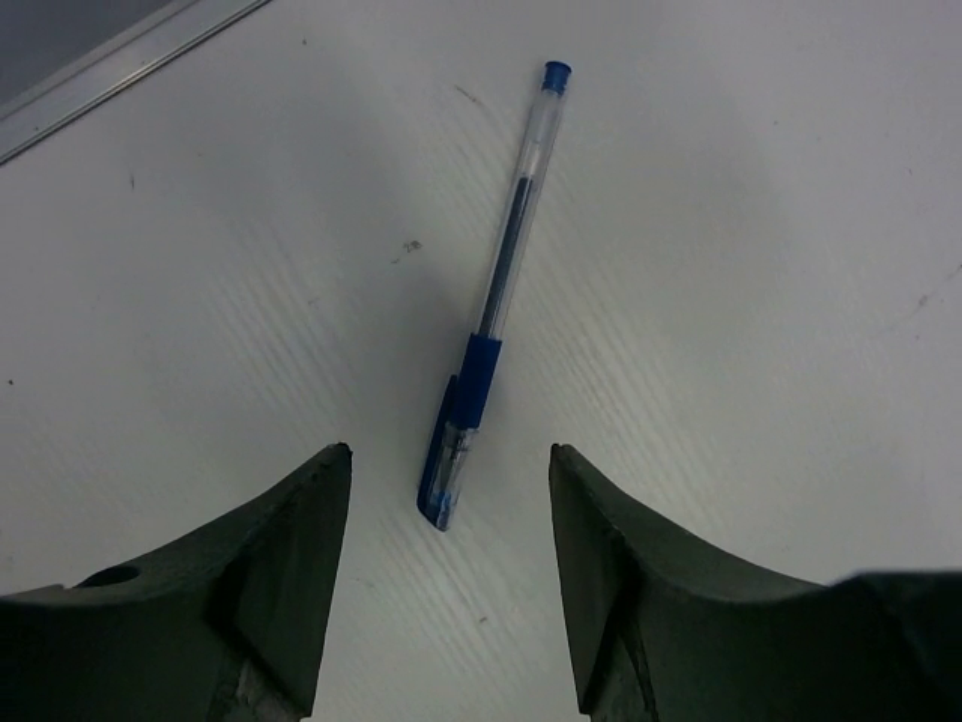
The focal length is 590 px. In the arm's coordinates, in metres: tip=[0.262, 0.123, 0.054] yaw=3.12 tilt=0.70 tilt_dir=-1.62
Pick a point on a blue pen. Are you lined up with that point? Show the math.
Blue pen: pixel (466, 394)
Going straight down, the gripper lands at: (459, 423)
Gap right in the picture ≈ 0.003 m
Gap up in the picture ≈ 0.010 m
Picture right, in the arm's axes = (cos(yaw), sin(yaw)) = (cos(3.12), sin(3.12)) = (-1.000, 0.022)
Picture up, in the arm's axes = (-sin(yaw), cos(yaw)) = (-0.022, -1.000)
Move = gap right × picture right + gap up × picture up = 0.003 × (-1.000, 0.022) + 0.010 × (-0.022, -1.000) = (-0.003, -0.010) m
New position = tip + move = (0.262, 0.123) + (-0.003, -0.010) = (0.259, 0.113) m
Distance to move = √((-0.003)² + (-0.010)²) = 0.010 m
Lined up (within 0.02 m)? 0.010 < 0.02, so yes
